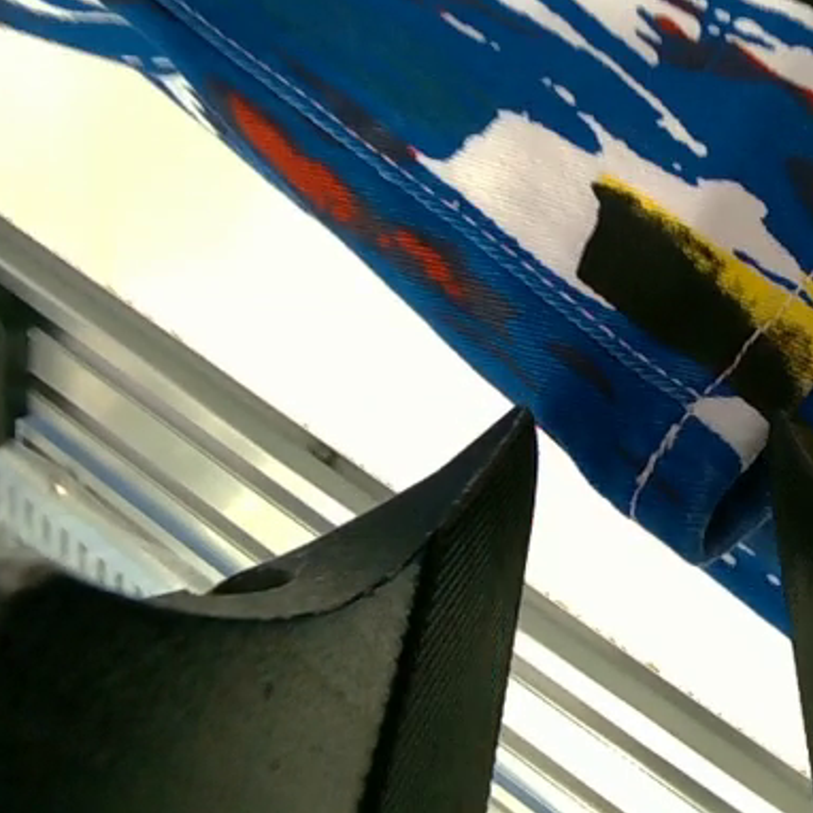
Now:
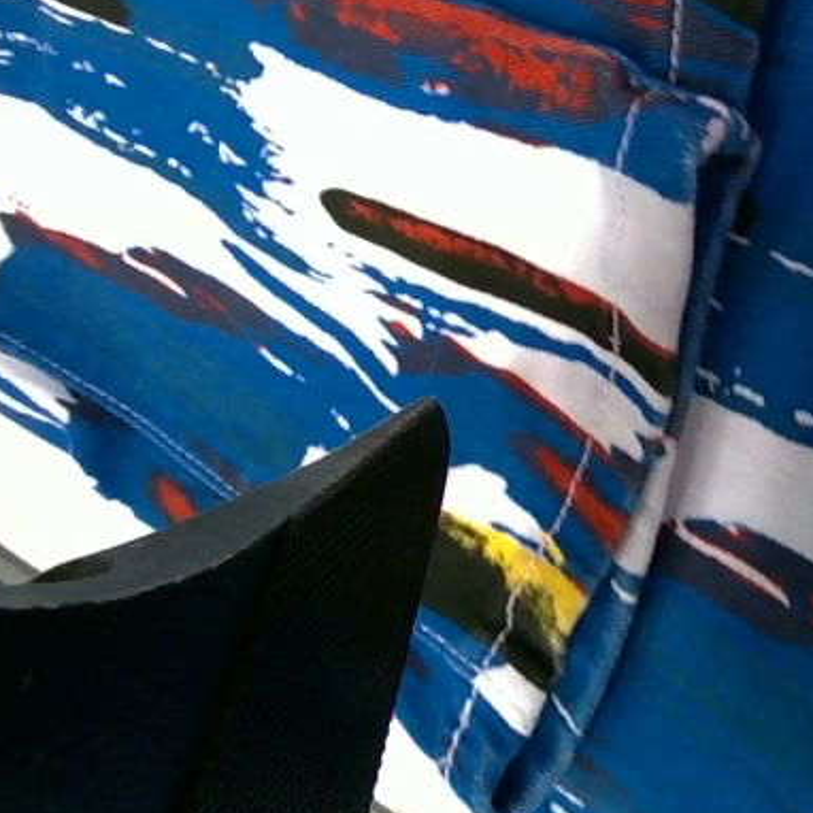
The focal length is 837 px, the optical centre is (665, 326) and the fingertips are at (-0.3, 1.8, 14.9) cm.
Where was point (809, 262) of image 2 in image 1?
out of view
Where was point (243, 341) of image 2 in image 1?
[419, 3]
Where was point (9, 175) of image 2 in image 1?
out of view
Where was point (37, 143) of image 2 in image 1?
out of view
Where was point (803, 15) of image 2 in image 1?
out of view
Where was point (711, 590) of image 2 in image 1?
out of view
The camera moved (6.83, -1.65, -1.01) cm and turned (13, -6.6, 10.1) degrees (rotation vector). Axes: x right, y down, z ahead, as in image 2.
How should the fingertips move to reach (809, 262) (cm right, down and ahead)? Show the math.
In image 1: out of view, so can't triangulate
Depth by eye ≈ 14.4 cm
Right of the camera = (x - centre x) × depth / focal length = (809 - 665) × 14.4 / 837 = 2.5 cm
Down from the camera = (y - centre y) × depth / focal length = (262 - 326) × 14.4 / 837 = -1.1 cm
From the fingertips = (right, down, depth) - fingertips = (2.5, -1.1, 14.4) - (-0.3, 1.8, 14.9) = (2.8, -2.9, -0.5) cm
Is that point where the fingertips would close? no
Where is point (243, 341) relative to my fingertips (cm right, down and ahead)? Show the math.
In image 1: (419, 3)
Lens distortion: small
With the camera's turn undone = (419, 3) rotated by (-13, 6.6, -10.1) degrees = (498, 247)
Parallax in x = 498 - 243 = 255 px
Pixels from centre = 498 - 665 = -167 px
Depth = (focal length × move right - pixels from centre × move ahead) / parallax = (837 × 6.83 - (-167) × (-1.01)) / 255 = (5716.71 - 168.67) / 255 = 5548.04 / 255 = 21.8 cm
Right of the camera = (x - centre x) × depth / focal length = (243 - 665) × 21.8 / 837 = -11.0 cm
Down from the camera = (y - centre y) × depth / focal length = (341 - 326) × 21.8 / 837 = 0.4 cm
From the fingertips = (right, down, depth) - fingertips = (-11.0, 0.4, 21.8) - (-0.3, 1.8, 14.9) = (-10.7, -1.4, 6.9) cm
Is that point where the fingertips would close? no
